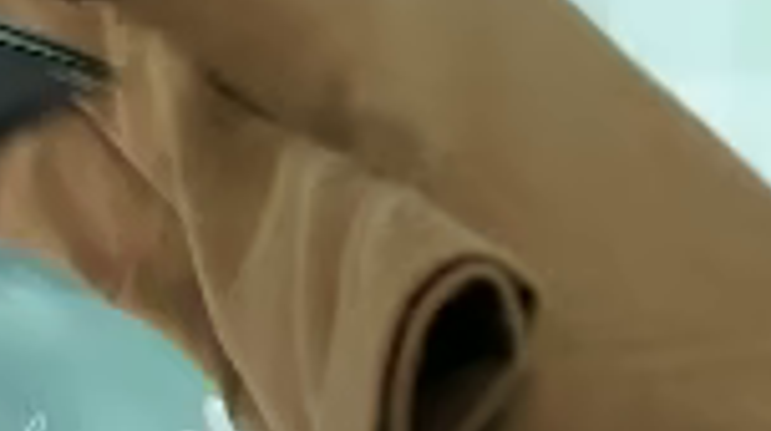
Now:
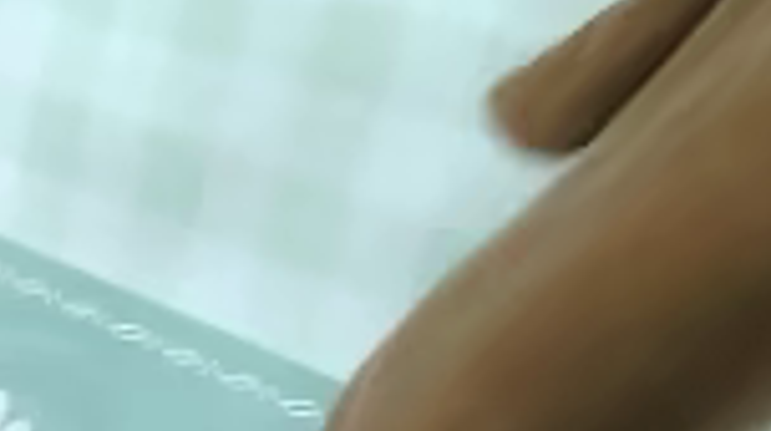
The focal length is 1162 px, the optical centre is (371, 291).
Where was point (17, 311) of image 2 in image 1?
out of view
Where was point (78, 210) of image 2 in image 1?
out of view
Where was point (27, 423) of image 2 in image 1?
out of view
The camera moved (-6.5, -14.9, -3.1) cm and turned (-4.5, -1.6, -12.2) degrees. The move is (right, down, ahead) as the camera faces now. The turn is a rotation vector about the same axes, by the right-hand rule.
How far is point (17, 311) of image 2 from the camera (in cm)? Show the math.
In image 1: out of view, so can't triangulate
Estimated depth ≈ 62.8 cm
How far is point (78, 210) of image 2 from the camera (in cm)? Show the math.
In image 1: out of view, so can't triangulate
Estimated depth ≈ 60.3 cm
